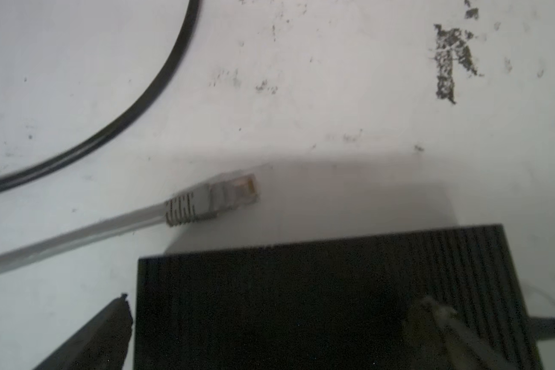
(1) Which of the black switch at (x=331, y=264) or the gray plug at (x=220, y=199) does not have the other one to its right, from the camera's view?
Solution: The black switch.
(2) If the two objects switched spots, which would shift left in the camera's view, the gray plug at (x=220, y=199) or the black switch at (x=331, y=264)?
Solution: The black switch.
